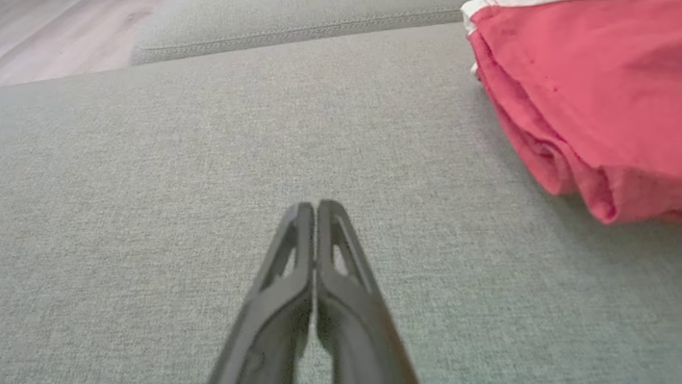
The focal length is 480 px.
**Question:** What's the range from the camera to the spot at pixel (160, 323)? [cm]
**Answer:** Approximately 18.3 centimeters.

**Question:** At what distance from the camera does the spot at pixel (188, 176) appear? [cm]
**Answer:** Depth: 25.1 centimeters.

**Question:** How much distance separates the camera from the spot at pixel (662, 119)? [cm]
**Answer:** 19.0 centimeters from the camera.

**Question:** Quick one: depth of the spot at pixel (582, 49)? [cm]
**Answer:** Estimated at 22.6 centimeters.

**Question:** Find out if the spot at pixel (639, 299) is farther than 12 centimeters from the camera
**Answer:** yes

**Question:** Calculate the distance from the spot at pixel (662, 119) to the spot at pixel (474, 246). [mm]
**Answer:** About 87 millimeters, straight-line.

